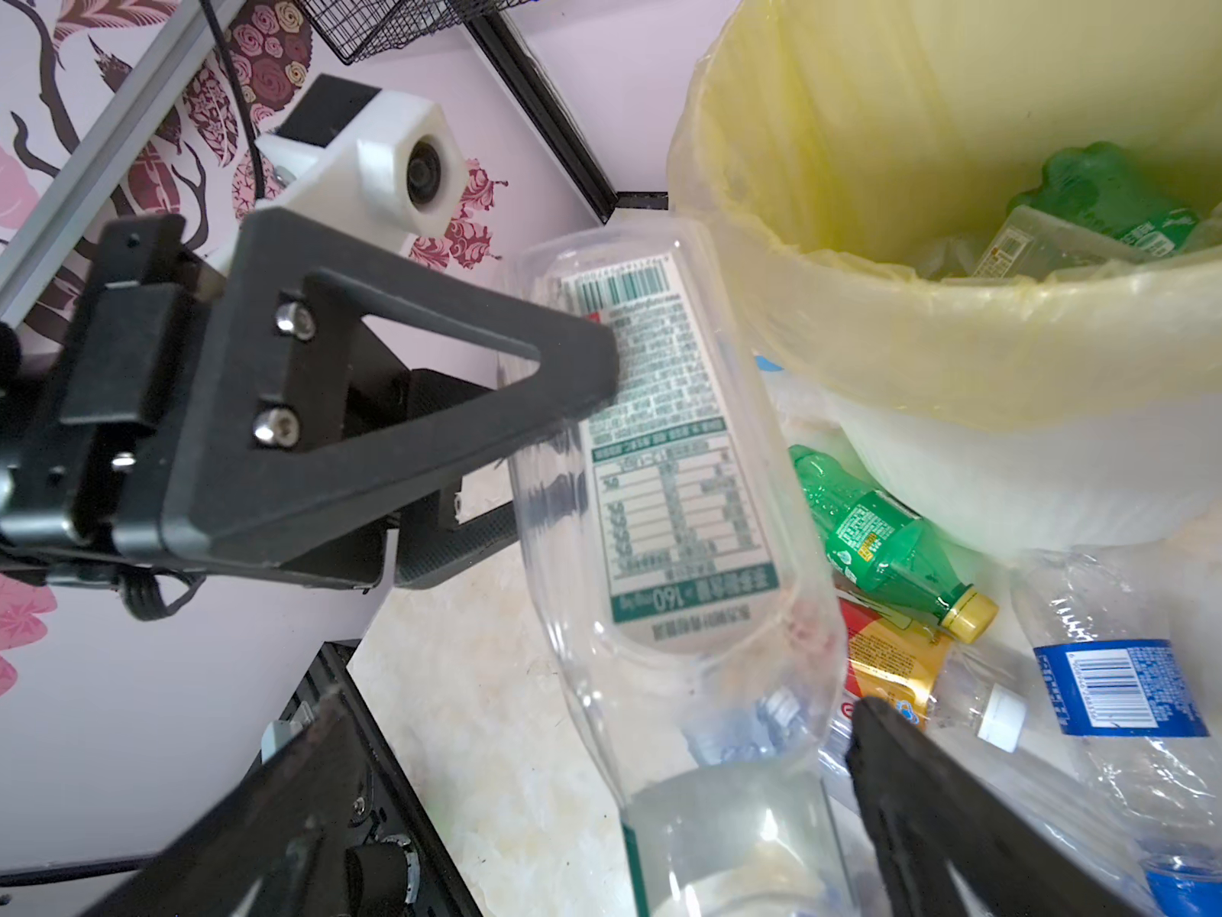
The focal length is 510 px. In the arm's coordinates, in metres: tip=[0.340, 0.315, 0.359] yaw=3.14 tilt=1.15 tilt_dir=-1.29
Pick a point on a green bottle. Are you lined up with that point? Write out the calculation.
Green bottle: at (884, 549)
Spot straight below the gripper: (595, 729)
Gap right in the picture ≈ 0.050 m
Gap up in the picture ≈ 0.119 m
Picture right, in the arm's axes = (cos(yaw), sin(yaw)) = (cos(3.14), sin(3.14)) = (-1.000, 0.002)
Picture up, in the arm's axes = (-sin(yaw), cos(yaw)) = (-0.002, -1.000)
Move = gap right × picture right + gap up × picture up = 0.050 × (-1.000, 0.002) + 0.119 × (-0.002, -1.000) = (-0.050, -0.119) m
Target = tip + move = (0.340, 0.315) + (-0.050, -0.119) = (0.290, 0.196) m
Length of the move = √((-0.050)² + (-0.119)²) = 0.129 m
Lined up (within 0.02 m)? 0.129 ≥ 0.02, so no
